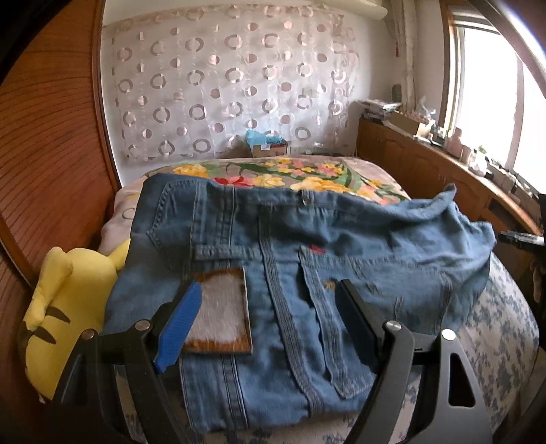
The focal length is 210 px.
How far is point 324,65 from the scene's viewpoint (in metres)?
1.40

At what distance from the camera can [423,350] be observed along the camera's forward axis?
2.10 inches

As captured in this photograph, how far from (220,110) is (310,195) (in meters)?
1.68

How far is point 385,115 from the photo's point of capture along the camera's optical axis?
1493 mm

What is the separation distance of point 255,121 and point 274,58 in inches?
23.79

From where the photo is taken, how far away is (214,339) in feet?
0.43

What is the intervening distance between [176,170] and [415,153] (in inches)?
65.18

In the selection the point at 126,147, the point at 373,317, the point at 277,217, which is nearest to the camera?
the point at 373,317

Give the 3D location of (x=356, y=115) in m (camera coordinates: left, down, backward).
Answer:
(-0.883, -1.138, -1.746)

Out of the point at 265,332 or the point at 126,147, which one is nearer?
the point at 265,332

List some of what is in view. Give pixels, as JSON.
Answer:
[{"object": "yellow plush toy", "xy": [68, 307]}]

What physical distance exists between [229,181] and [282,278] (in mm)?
854

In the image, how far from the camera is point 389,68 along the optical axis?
143.1cm

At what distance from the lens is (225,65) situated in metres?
1.29

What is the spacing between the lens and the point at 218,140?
5.527ft

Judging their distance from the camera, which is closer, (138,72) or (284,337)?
(284,337)

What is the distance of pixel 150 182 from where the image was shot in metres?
0.25

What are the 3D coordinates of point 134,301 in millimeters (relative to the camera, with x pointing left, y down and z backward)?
(111, 60, -142)
